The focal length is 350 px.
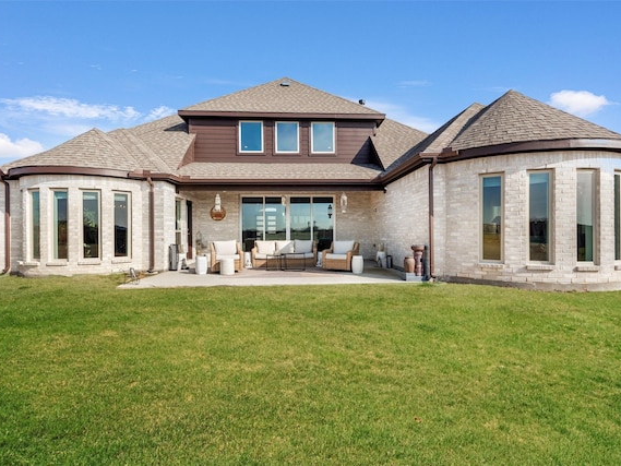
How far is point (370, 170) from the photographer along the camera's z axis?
13882mm

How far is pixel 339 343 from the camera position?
469cm

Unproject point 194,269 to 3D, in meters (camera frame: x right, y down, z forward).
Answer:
(-3.95, 1.23, 12.00)

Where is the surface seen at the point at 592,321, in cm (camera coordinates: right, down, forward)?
(457, 143, 555)

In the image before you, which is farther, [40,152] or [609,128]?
[40,152]

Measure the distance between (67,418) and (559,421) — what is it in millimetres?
4133

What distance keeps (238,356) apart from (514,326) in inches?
165

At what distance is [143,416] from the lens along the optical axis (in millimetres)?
2956

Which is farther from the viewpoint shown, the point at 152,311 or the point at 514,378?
the point at 152,311

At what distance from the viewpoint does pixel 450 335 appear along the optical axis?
196 inches

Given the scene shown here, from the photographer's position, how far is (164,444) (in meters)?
2.56

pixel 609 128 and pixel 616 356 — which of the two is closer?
pixel 616 356

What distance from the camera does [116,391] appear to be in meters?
3.41

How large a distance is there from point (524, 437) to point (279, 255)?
1005cm

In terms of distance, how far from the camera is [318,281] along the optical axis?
9170mm

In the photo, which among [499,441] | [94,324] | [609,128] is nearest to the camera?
[499,441]

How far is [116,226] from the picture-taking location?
34.8 feet

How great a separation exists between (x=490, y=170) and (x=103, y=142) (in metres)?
11.3

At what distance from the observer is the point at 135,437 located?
2.66 meters

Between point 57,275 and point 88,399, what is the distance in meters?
8.60

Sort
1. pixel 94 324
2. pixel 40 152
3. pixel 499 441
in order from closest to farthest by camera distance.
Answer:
pixel 499 441
pixel 94 324
pixel 40 152

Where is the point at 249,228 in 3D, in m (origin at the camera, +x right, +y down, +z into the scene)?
(-2.56, -0.18, 14.71)

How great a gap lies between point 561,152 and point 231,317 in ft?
25.6
